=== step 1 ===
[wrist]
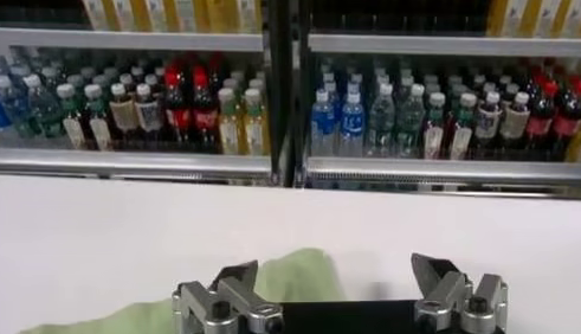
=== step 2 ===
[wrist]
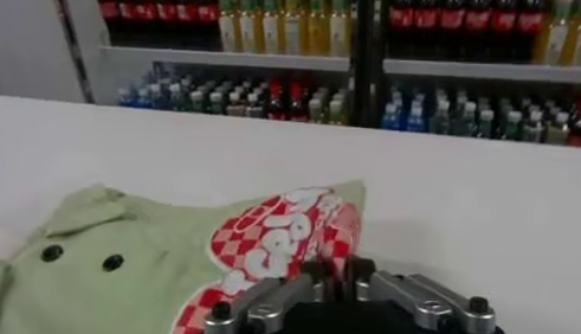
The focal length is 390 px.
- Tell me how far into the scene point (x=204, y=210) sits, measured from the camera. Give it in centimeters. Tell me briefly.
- 39.0 cm, roughly.
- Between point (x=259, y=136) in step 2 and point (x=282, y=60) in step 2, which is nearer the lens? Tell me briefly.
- Going with point (x=259, y=136) in step 2.
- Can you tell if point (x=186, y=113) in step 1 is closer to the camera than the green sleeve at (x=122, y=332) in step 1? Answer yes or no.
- no
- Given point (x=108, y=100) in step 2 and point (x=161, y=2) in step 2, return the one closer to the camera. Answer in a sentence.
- The nearer one is point (x=161, y=2) in step 2.
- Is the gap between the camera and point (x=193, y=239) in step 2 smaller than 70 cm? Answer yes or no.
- yes
